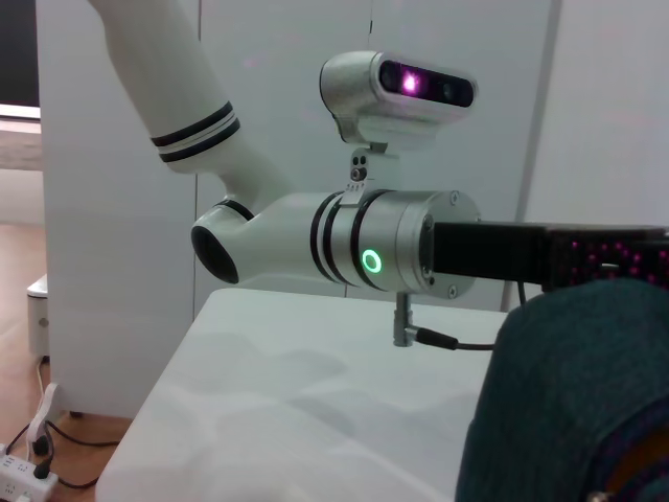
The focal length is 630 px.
the spot at pixel <214, 62> camera distance - 4.4 feet.
sensor-to-spot at pixel <99, 392> distance - 5.3 feet.
depth at the spot at pixel <128, 388> - 5.2 feet.
the spot at pixel <413, 214> z-depth - 0.9 feet.
the spot at pixel <571, 252> depth estimate - 0.8 feet.
the spot at pixel <469, 141> distance from lens - 4.4 feet.
the spot at pixel <355, 222> depth - 1.0 feet.
